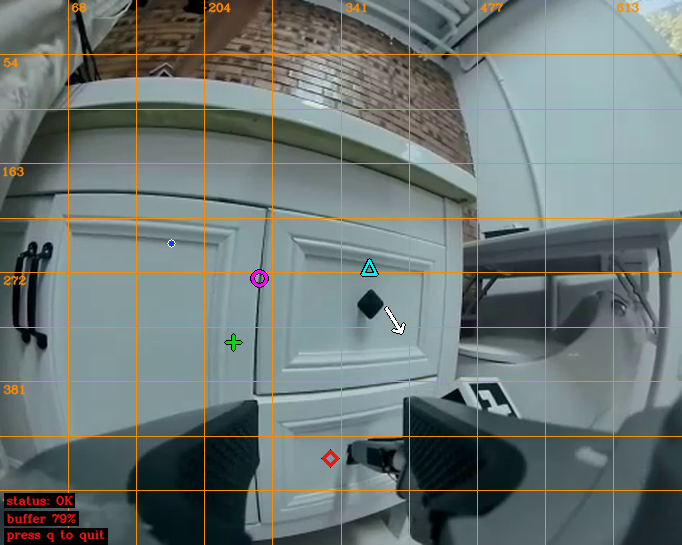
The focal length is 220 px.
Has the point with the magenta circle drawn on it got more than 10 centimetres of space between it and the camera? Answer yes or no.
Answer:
Yes.
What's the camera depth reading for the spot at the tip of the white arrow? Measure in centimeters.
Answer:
30.1 centimetres.
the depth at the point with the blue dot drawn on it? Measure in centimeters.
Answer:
18.8 centimetres.
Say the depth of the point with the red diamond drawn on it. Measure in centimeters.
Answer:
23.7 centimetres.
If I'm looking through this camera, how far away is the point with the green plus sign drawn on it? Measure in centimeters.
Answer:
20.7 centimetres.
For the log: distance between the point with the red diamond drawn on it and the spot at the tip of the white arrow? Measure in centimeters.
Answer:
20.5 centimetres.
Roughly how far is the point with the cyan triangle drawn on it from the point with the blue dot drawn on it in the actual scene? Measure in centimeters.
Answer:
23.5 centimetres.
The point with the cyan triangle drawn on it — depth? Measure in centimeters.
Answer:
28.4 centimetres.
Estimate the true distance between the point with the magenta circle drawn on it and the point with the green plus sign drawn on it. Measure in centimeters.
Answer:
7.4 centimetres.
